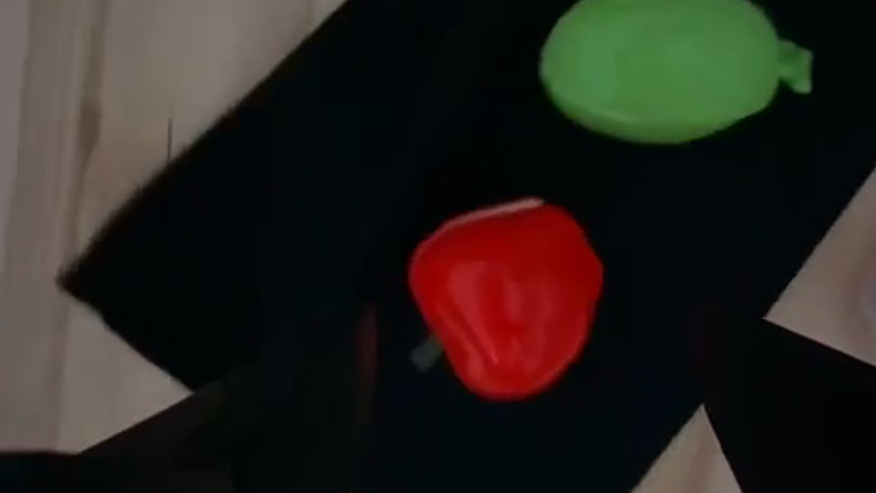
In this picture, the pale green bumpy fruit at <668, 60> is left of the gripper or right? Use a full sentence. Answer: From the hand's current position, the pale green bumpy fruit at <668, 60> is to the right.
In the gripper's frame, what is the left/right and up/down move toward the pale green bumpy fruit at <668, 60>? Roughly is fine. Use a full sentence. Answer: The alignment correction needed for the pale green bumpy fruit at <668, 60> in the gripper frame is 4 centimeters to the right and 4 centimeters up.
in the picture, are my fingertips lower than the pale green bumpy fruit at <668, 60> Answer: Yes.
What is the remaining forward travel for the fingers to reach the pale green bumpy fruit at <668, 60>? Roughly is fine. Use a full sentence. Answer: Along where the gripper points, the separation between its tips and the pale green bumpy fruit at <668, 60> is 7 centimeters.
